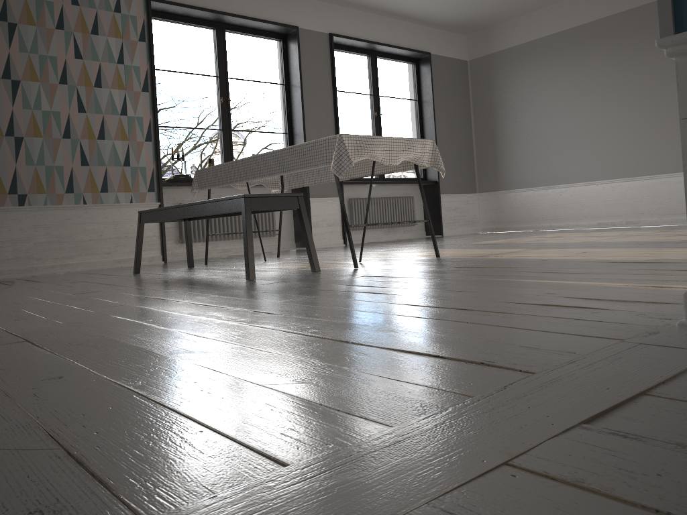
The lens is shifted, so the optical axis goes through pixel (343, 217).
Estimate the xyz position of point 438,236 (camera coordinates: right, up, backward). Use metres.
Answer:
(1.35, -0.28, -8.44)

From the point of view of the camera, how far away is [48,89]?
5.24m

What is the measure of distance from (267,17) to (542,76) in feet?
12.6

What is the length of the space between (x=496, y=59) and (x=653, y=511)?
8756mm

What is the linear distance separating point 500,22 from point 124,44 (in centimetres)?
530

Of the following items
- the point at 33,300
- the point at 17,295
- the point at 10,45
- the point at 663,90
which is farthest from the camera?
the point at 663,90

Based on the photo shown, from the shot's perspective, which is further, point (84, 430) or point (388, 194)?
point (388, 194)

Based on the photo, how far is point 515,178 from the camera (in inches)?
334

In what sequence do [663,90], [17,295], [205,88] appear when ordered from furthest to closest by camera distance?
[205,88] → [663,90] → [17,295]

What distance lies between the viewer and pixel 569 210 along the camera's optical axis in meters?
7.85

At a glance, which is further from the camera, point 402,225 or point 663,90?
point 402,225

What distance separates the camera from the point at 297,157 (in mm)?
3751

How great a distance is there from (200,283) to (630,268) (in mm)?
2065

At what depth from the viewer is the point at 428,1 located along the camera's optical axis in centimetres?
750

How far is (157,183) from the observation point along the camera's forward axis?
5.81 meters

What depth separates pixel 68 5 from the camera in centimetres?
539

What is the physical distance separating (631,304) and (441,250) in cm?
318

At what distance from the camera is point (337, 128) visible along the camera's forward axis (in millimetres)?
7278

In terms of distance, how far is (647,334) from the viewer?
1.17 m

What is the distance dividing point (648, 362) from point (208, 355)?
2.77 ft

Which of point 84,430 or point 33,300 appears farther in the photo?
point 33,300

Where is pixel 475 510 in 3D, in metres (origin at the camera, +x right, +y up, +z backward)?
(0.12, -0.26, -0.52)

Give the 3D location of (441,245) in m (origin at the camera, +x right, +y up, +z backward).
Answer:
(0.92, -0.27, -5.57)
